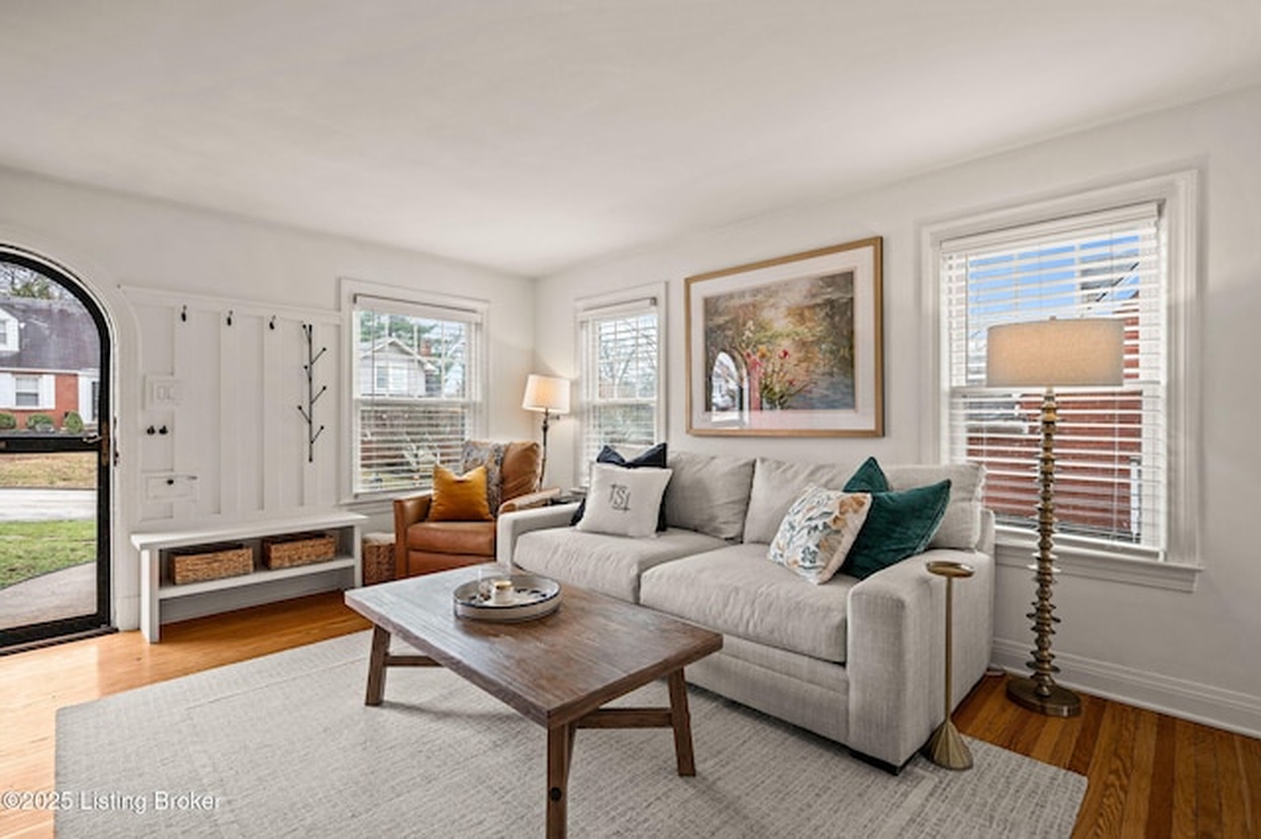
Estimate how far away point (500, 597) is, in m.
2.14
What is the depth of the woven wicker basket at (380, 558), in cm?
402.7
